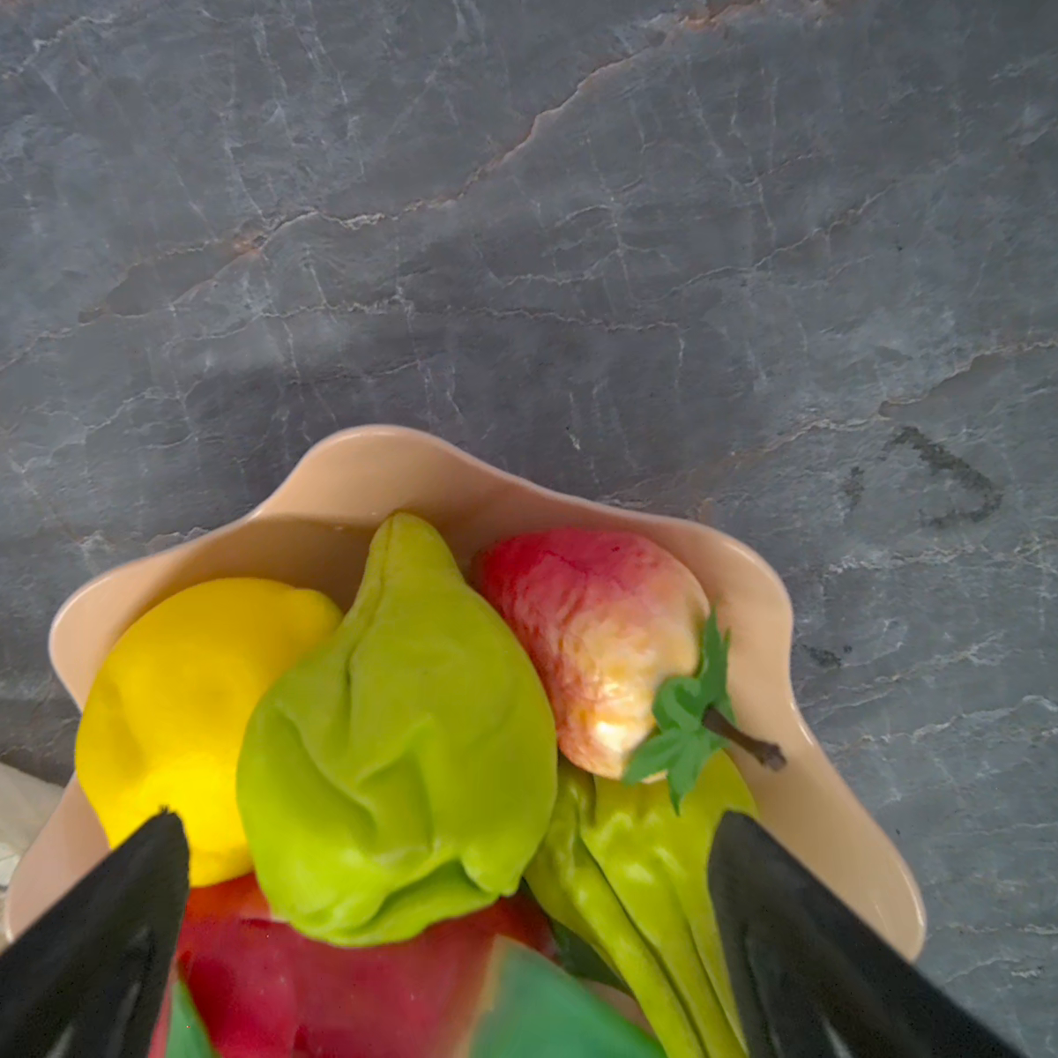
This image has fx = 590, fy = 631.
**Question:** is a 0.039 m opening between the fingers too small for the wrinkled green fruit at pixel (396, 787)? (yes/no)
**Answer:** Yes

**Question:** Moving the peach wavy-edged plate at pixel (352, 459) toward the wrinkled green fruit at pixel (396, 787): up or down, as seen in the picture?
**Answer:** Down

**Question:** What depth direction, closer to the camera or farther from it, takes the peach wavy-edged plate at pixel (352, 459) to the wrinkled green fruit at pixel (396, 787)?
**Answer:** Closer

